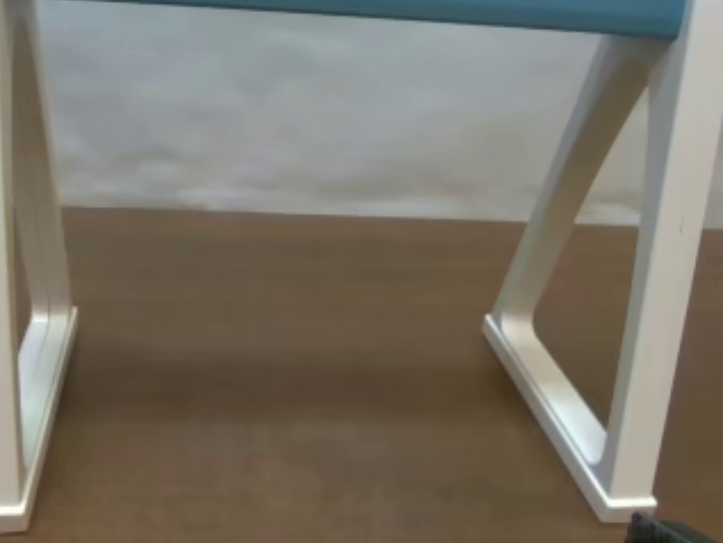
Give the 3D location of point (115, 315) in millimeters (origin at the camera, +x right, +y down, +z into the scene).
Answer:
(-156, 28, 458)

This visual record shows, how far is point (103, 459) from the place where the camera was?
1.131 ft

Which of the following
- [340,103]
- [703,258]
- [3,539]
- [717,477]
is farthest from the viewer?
[703,258]

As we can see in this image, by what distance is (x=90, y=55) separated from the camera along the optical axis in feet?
1.819

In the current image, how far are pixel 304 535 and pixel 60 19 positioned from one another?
1.384 ft

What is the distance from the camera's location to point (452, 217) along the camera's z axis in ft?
2.182

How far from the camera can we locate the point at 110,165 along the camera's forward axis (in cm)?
59.1

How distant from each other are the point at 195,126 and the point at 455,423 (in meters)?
0.326

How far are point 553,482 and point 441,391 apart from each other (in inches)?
3.26

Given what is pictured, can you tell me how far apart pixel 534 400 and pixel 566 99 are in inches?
12.52

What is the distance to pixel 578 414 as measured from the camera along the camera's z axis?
1.309 feet

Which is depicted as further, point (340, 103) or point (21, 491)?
point (340, 103)

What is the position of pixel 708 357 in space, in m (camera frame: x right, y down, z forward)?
(0.222, 0.056, 0.505)

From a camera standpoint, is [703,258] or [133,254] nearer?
[133,254]

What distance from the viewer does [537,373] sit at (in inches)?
16.88

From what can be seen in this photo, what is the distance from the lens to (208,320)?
1.532ft

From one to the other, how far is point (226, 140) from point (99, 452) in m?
0.319

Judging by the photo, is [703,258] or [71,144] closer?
[71,144]

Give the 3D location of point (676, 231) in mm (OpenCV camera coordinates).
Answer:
(125, -16, 315)

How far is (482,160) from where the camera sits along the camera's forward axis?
2.132 feet

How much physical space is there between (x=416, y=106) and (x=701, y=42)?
334 mm

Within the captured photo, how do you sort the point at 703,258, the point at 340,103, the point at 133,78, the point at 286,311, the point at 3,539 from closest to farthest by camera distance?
the point at 3,539
the point at 286,311
the point at 133,78
the point at 340,103
the point at 703,258

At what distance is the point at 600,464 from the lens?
35.8cm
